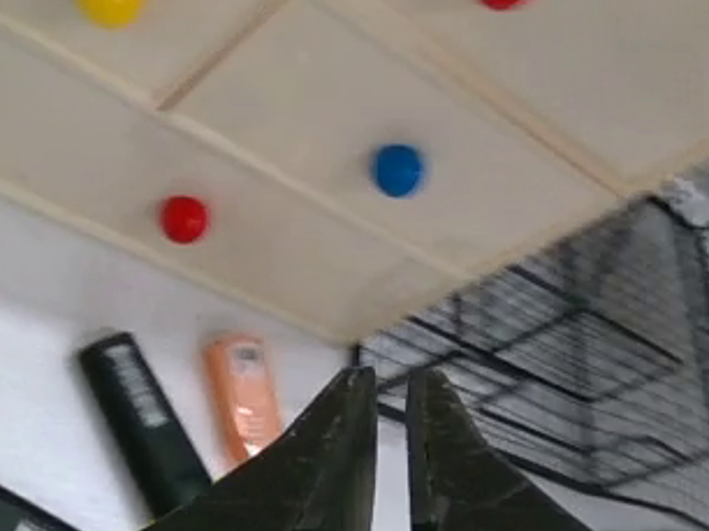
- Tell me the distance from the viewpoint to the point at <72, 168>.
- It's roughly 33.4 centimeters from the lens.
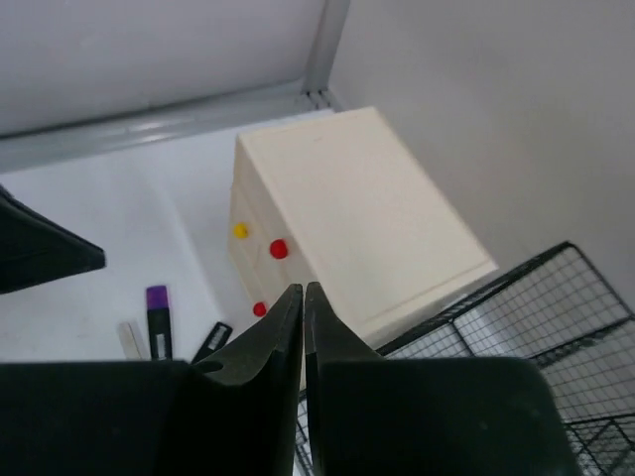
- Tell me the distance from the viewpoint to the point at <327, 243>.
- It's roughly 33.9 centimeters from the lens.
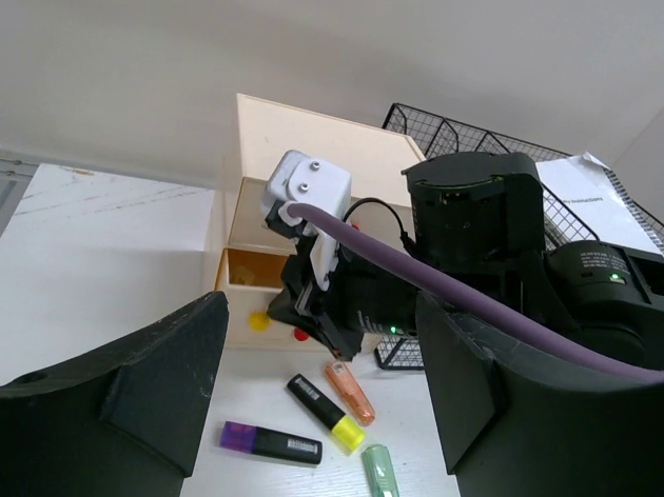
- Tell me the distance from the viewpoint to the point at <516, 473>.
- It's roughly 7.0 centimeters from the lens.
